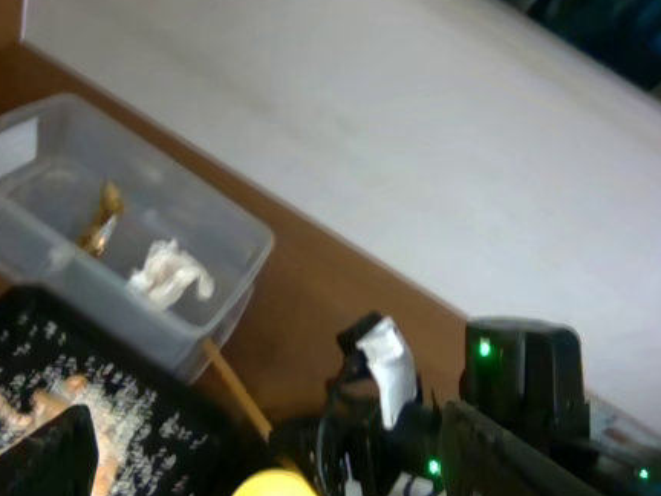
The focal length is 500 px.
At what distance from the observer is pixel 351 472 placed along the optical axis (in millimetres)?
380

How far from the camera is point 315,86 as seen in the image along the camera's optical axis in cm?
69.2

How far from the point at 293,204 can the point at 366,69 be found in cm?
24.5

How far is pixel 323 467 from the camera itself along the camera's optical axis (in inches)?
14.42

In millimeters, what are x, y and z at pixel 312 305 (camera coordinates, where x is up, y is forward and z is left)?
(-80, 696, 27)

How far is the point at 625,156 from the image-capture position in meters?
0.66

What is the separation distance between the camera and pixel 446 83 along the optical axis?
655 mm

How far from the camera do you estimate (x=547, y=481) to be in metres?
0.07

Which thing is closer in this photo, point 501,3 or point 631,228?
point 501,3

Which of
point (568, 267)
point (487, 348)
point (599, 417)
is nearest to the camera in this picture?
point (487, 348)

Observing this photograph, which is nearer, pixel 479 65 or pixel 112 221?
pixel 112 221

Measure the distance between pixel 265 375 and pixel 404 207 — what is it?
34.0 cm

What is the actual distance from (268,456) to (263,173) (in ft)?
1.44

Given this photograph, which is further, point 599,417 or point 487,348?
point 599,417

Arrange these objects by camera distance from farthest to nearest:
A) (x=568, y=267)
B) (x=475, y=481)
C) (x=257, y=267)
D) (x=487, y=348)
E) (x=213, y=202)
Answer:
(x=568, y=267)
(x=213, y=202)
(x=257, y=267)
(x=487, y=348)
(x=475, y=481)

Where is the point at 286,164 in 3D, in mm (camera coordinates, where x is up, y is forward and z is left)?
(129, 772, 70)

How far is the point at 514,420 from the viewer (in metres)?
0.34

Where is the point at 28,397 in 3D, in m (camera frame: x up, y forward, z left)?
(-0.137, 0.424, 0.278)

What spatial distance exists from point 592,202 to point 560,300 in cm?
17.4

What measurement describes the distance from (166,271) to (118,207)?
11.5 centimetres

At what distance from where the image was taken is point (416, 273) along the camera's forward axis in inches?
32.91

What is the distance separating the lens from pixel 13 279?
0.49 meters

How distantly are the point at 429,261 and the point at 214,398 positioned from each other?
0.43 meters
